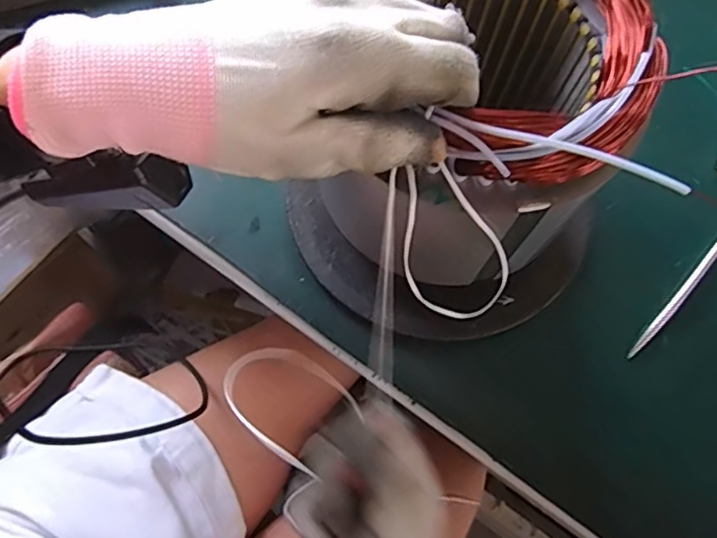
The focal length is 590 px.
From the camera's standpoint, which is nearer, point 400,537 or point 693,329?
point 400,537

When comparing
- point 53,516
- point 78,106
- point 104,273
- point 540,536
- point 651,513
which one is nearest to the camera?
point 78,106

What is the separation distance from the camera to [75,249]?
3.701ft

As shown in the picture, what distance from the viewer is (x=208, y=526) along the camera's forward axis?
0.481 metres

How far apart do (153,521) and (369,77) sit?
0.384 metres

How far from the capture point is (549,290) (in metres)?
0.360

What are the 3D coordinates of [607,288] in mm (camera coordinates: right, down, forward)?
(158, 12, 372)

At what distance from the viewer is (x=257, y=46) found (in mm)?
189

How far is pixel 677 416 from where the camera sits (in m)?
0.354

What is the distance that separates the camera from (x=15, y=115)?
0.192m

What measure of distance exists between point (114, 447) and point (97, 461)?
0.015 metres

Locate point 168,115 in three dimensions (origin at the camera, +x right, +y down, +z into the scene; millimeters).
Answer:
(-62, -51, 192)

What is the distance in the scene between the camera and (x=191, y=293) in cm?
108.9

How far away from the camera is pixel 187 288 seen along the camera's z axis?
1089 mm

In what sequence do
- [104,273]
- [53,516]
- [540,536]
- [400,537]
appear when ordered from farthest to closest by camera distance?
1. [104,273]
2. [540,536]
3. [53,516]
4. [400,537]

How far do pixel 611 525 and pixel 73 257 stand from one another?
1.056 m

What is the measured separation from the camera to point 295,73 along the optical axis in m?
0.189

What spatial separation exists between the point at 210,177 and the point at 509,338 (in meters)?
0.218

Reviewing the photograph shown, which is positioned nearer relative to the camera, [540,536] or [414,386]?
[414,386]

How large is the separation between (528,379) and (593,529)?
0.294 ft

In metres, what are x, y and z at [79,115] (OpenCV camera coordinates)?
(-0.092, -0.051, 0.192)

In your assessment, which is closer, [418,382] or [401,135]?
[401,135]

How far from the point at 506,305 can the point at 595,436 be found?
0.094 metres
